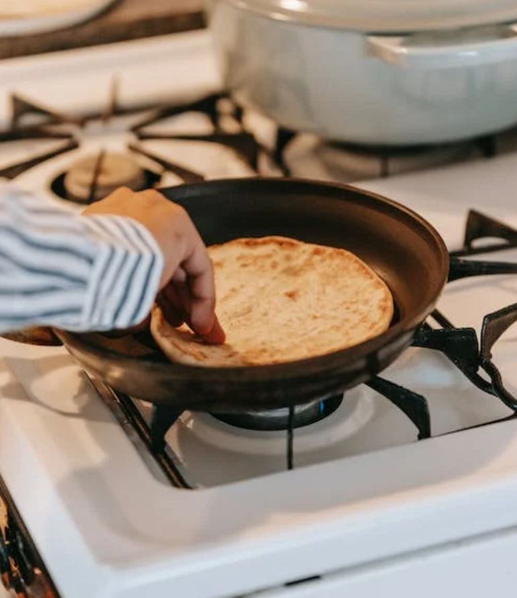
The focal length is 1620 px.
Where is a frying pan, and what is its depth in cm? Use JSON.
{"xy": [301, 221], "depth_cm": 121.1}
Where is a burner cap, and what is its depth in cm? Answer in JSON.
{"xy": [281, 416], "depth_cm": 107.7}
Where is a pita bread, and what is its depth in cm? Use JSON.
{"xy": [281, 305], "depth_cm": 114.0}
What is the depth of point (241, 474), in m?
1.04
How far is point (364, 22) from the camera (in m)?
1.27
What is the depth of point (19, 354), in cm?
114.9
